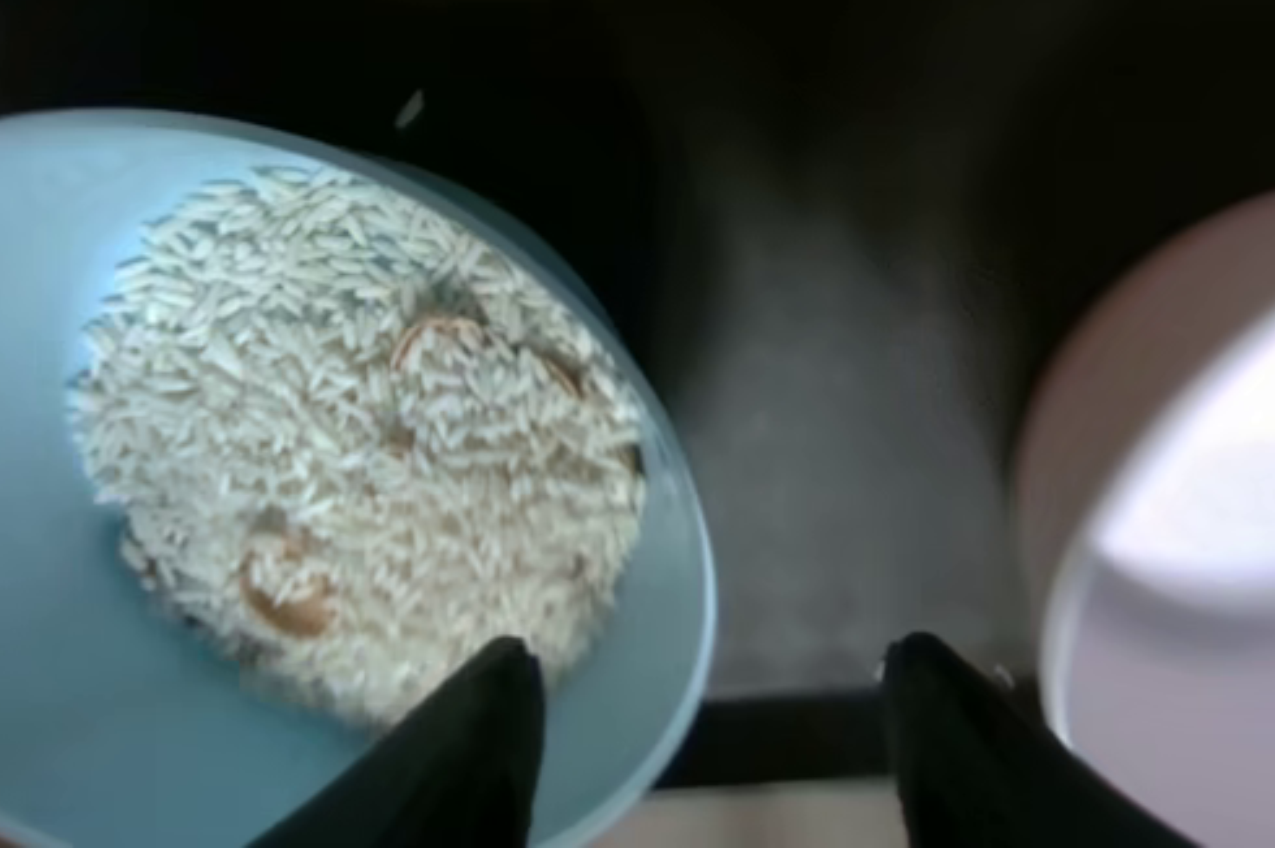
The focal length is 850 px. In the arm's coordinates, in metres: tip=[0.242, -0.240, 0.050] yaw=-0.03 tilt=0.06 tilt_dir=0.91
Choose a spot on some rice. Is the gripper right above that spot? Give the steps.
Rice: pixel (360, 409)
Going straight down, the gripper lands at: (689, 477)
Offset right in the picture ≈ -0.051 m
Offset up in the picture ≈ 0.011 m
Picture right, in the arm's axes = (cos(yaw), sin(yaw)) = (cos(-0.03), sin(-0.03)) = (1.000, -0.030)
Picture up, in the arm's axes = (-sin(yaw), cos(yaw)) = (0.030, 1.000)
Move = offset right × picture right + offset up × picture up = -0.051 × (1.000, -0.030) + 0.011 × (0.030, 1.000) = (-0.051, 0.013) m
New position = tip + move = (0.242, -0.240) + (-0.051, 0.013) = (0.191, -0.227) m
Length of the move = √((-0.051)² + 0.013²) = 0.053 m
Lined up (within 0.02 m)? 0.053 ≥ 0.02, so no
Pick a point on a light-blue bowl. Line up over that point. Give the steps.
Light-blue bowl: pixel (53, 706)
Going straight down, the gripper lands at: (689, 477)
Offset right in the picture ≈ -0.098 m
Offset up in the picture ≈ -0.030 m
Picture right, in the arm's axes = (cos(yaw), sin(yaw)) = (cos(-0.03), sin(-0.03)) = (1.000, -0.030)
Picture up, in the arm's axes = (-sin(yaw), cos(yaw)) = (0.030, 1.000)
Move = offset right × picture right + offset up × picture up = -0.098 × (1.000, -0.030) + (-0.030) × (0.030, 1.000) = (-0.099, -0.027) m
New position = tip + move = (0.242, -0.240) + (-0.099, -0.027) = (0.143, -0.267) m
Length of the move = √((-0.099)² + (-0.027)²) = 0.103 m
Already lined up (within 0.02 m)? 0.103 ≥ 0.02, so no
